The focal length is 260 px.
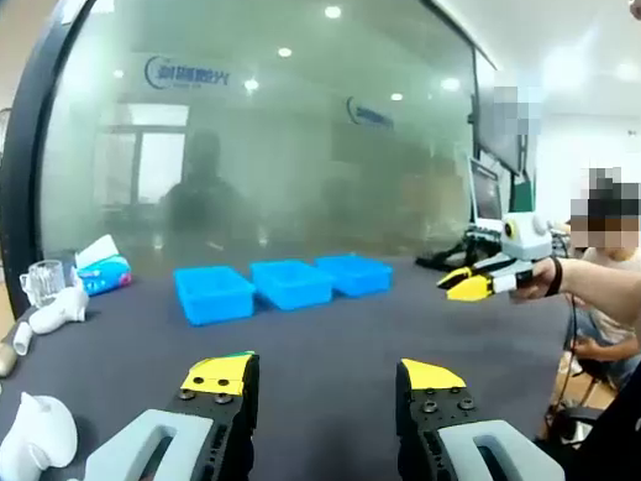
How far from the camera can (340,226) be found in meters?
0.86

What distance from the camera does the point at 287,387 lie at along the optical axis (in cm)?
24.4

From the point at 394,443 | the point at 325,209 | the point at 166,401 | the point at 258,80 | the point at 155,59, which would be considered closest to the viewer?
the point at 394,443

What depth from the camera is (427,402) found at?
0.219ft

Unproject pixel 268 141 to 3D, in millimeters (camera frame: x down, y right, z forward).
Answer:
(-275, -145, 684)

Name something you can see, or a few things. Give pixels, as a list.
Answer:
- blue-and-white tissue pack (105, 271)
- clear glass cup (41, 285)

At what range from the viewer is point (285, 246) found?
30.15 inches

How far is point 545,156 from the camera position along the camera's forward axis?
71.87 inches

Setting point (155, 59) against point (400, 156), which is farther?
point (400, 156)

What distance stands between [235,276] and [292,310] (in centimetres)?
12.9

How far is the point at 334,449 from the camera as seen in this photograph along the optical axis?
6.39 inches

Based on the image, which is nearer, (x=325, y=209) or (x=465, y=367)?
(x=465, y=367)

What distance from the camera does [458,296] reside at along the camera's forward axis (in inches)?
12.08

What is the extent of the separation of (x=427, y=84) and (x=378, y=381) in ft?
4.14

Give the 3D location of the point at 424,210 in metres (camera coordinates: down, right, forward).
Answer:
(-0.135, 0.461, 1.101)

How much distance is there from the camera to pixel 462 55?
1.17 meters

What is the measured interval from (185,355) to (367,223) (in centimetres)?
75.8

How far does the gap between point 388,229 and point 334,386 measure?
31.68 inches
